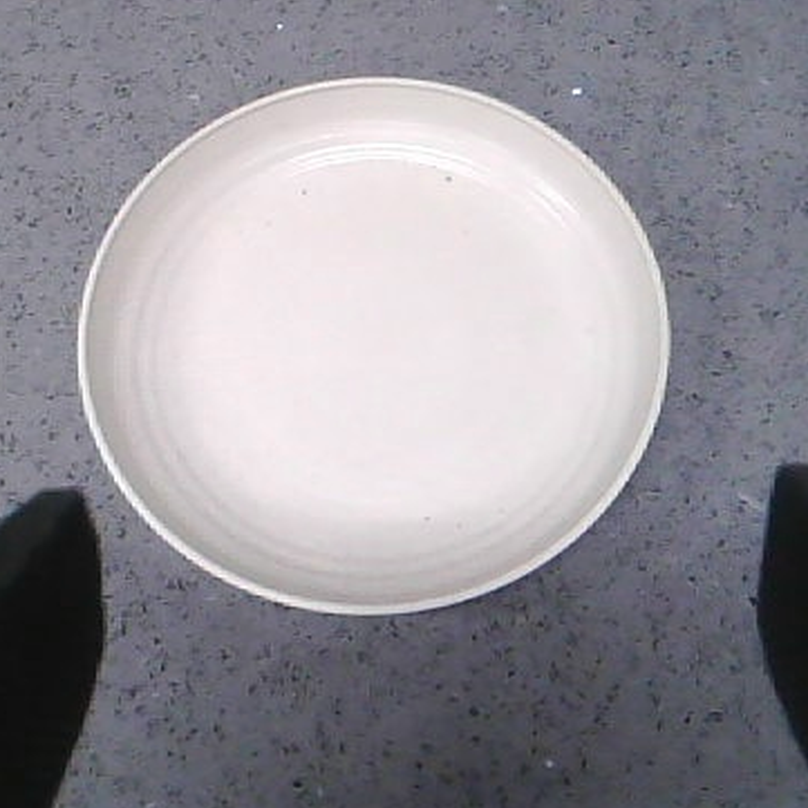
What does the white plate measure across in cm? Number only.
19.1
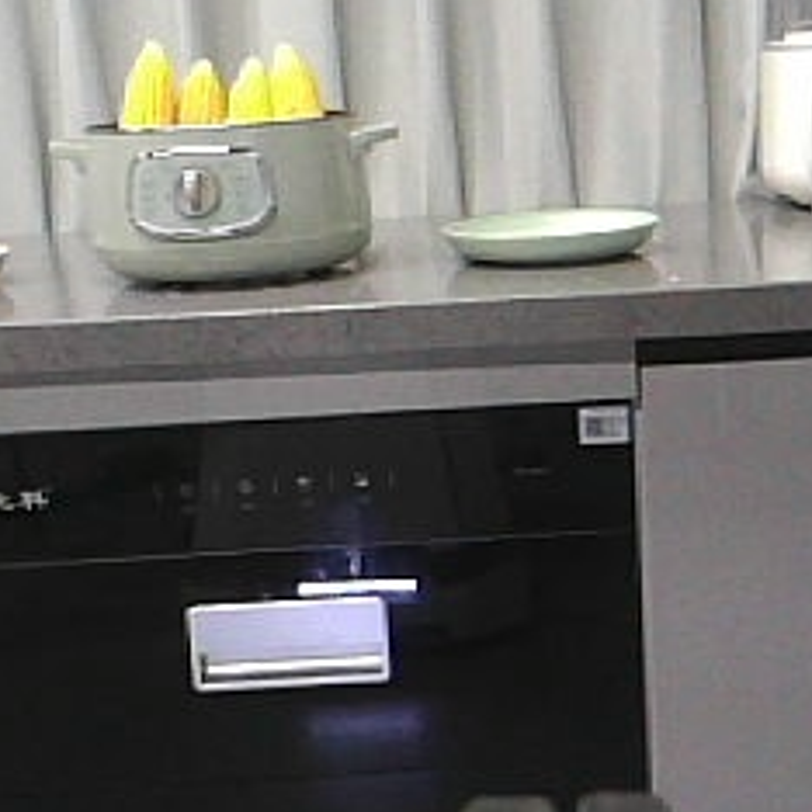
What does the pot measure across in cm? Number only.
12.3
